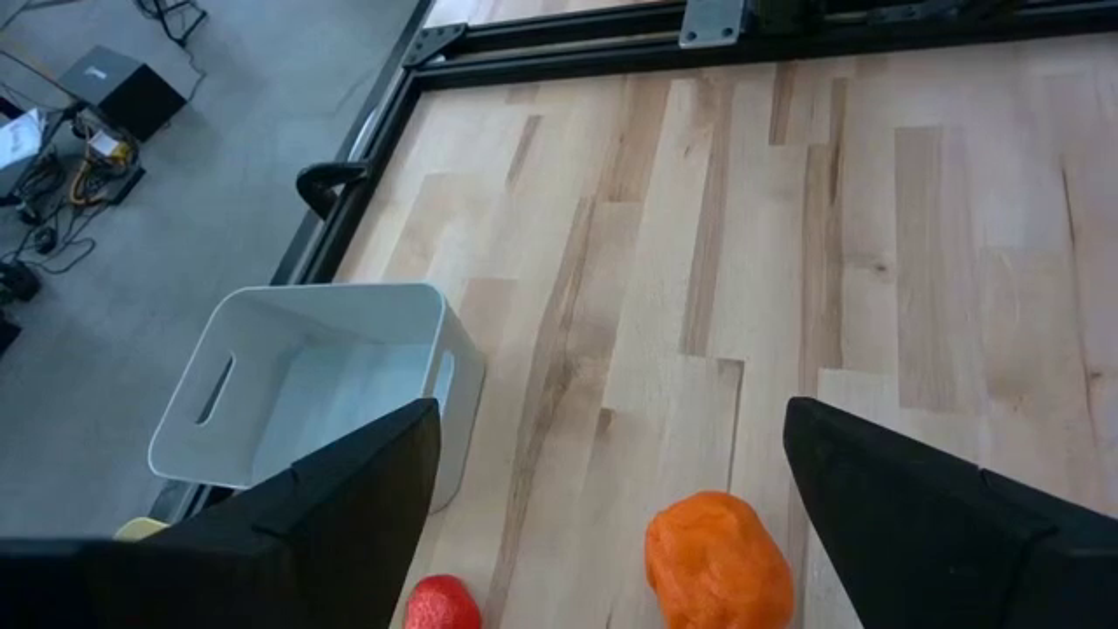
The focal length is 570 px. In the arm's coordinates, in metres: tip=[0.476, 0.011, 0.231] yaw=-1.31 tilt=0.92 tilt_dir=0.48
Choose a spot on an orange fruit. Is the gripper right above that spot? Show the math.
Orange fruit: pixel (717, 559)
Where the gripper would land: (701, 556)
Gap right in the image ~ 0.007 m
Gap up in the image ~ -0.002 m
Image right, in the arm's axes = (cos(yaw), sin(yaw)) = (cos(-1.31), sin(-1.31)) = (0.258, -0.966)
Image up, in the arm's axes = (-sin(yaw), cos(yaw)) = (0.966, 0.258)
Move = gap right * image right + gap up * image up = 0.007 * (0.258, -0.966) + (-0.002) * (0.966, 0.258) = (0.000, -0.007) m
Target = tip + move = (0.476, 0.011) + (0.000, -0.007) = (0.476, 0.004) m
Distance to move = sqrt(0.000**2 + (-0.007)**2) = 0.007 m
Lined up (within 0.02 m)? 0.007 < 0.02, so yes
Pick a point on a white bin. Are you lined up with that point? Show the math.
White bin: pixel (315, 393)
Where the gripper would land: (701, 556)
Gap right in the image ~ -0.288 m
Gap up in the image ~ 0.141 m
Image right, in the arm's axes = (cos(yaw), sin(yaw)) = (cos(-1.31), sin(-1.31)) = (0.258, -0.966)
Image up, in the arm's axes = (-sin(yaw), cos(yaw)) = (0.966, 0.258)
Move = gap right * image right + gap up * image up = -0.288 * (0.258, -0.966) + 0.141 * (0.966, 0.258) = (0.062, 0.315) m
Target = tip + move = (0.476, 0.011) + (0.062, 0.315) = (0.538, 0.326) m
Distance to move = sqrt(0.062**2 + 0.315**2) = 0.321 m
Lined up (within 0.02 m)? 0.321 >= 0.02, so no
